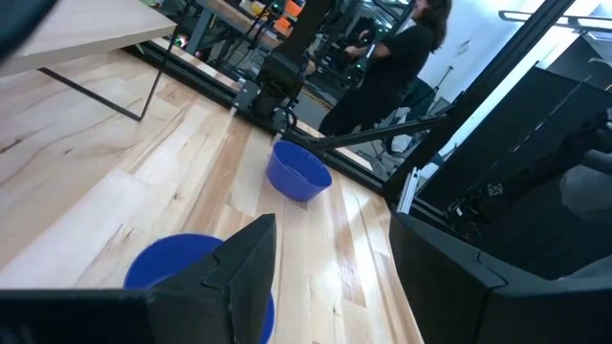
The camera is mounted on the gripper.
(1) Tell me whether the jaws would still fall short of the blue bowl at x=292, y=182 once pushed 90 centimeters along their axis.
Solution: No
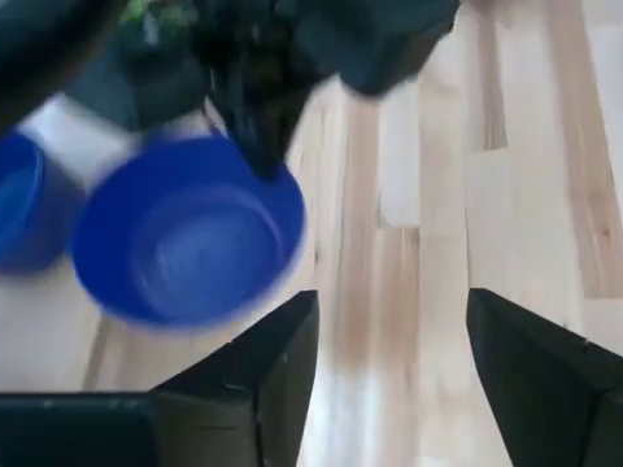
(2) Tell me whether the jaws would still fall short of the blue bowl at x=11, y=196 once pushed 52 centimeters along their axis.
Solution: No
